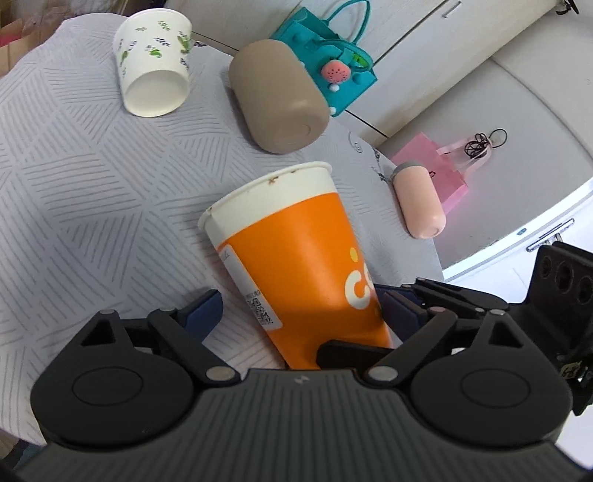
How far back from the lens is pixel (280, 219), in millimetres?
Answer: 127 millimetres
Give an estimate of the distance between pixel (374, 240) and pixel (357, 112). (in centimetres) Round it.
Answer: 88 centimetres
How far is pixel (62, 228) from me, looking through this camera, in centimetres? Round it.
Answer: 11 centimetres
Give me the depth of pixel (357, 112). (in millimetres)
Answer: 1027 millimetres
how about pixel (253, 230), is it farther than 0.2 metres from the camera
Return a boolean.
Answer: False
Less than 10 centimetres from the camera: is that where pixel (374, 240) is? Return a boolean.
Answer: False
